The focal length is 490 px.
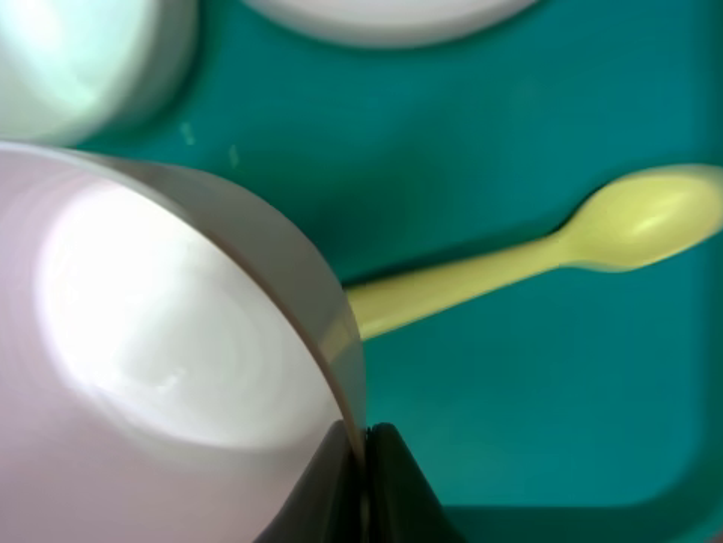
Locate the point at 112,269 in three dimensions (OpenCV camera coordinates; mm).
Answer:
(-65, -1, 127)

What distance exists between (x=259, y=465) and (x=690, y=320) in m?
0.168

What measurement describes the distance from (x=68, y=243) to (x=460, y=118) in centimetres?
13.9

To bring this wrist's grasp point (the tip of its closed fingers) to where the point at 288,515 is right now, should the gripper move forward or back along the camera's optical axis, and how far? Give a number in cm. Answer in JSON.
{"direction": "back", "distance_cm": 3.4}

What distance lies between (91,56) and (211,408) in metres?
0.163

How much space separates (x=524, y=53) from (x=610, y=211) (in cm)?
6.6

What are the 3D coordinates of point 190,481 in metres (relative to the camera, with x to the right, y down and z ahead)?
(-0.047, 0.057, 0.133)

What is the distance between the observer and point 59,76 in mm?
207

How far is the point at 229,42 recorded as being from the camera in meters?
0.198

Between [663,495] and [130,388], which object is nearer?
[130,388]

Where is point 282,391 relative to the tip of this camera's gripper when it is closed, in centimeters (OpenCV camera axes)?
(-2.1, -0.2, 3.6)

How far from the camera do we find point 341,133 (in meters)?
0.197

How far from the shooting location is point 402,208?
19.8 cm

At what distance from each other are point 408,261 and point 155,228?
10.7 centimetres

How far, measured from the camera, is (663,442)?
0.652 ft

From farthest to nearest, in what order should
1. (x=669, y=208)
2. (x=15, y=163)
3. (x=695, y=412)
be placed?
1. (x=695, y=412)
2. (x=669, y=208)
3. (x=15, y=163)

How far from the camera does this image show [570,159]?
184 millimetres

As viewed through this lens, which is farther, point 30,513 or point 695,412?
point 695,412

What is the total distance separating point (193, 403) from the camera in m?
0.136

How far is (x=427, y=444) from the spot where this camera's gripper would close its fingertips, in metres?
0.132

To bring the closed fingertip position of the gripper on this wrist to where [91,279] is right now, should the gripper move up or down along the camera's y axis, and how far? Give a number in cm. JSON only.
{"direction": "up", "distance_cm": 3.2}

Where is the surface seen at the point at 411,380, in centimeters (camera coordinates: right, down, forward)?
(2.2, 4.7, 21.2)

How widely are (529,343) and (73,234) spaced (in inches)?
6.53

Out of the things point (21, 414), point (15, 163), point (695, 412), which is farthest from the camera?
point (695, 412)

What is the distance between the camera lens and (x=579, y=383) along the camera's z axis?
200 mm

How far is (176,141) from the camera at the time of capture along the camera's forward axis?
0.688 feet

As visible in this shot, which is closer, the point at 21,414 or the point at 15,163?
the point at 15,163
